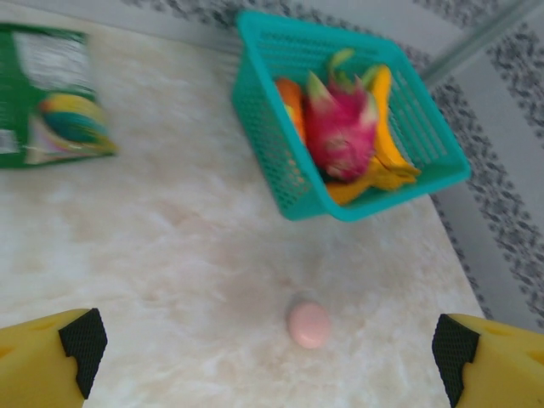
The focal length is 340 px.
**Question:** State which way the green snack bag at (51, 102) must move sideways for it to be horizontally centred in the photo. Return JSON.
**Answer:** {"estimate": "right"}

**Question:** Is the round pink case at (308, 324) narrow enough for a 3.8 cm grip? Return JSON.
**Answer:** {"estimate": false}

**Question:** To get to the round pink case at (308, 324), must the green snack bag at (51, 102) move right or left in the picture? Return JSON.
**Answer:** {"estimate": "right"}

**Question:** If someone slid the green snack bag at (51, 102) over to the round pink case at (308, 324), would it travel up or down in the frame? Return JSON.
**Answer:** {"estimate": "down"}

